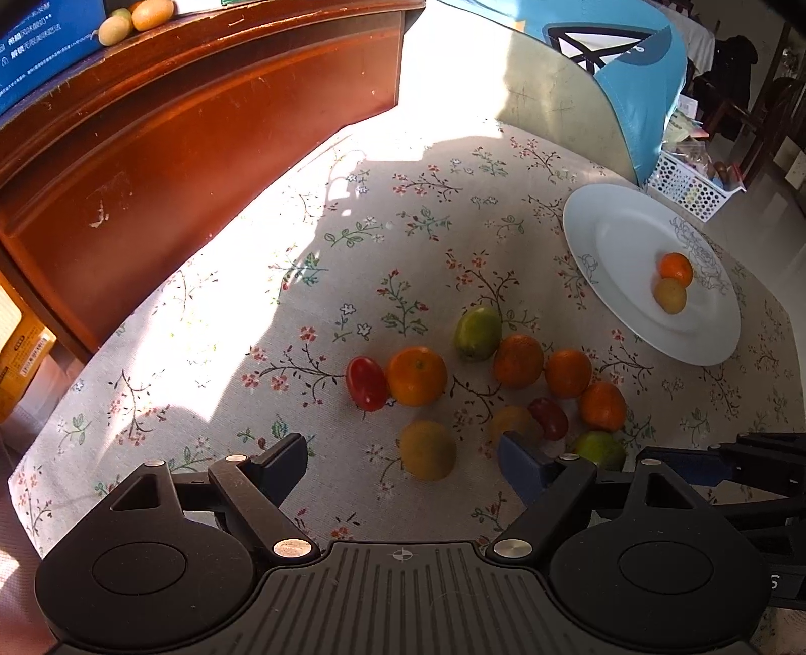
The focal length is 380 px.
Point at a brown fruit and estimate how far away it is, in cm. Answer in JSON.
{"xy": [428, 449], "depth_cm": 17.4}
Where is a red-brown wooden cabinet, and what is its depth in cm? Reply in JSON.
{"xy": [201, 131], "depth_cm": 20.7}
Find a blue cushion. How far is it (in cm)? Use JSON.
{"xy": [640, 66], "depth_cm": 23.9}
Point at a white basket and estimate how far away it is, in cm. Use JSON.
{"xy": [690, 186], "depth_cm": 88.8}
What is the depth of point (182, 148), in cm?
20.1
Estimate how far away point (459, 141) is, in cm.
35.3
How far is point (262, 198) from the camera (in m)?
0.290
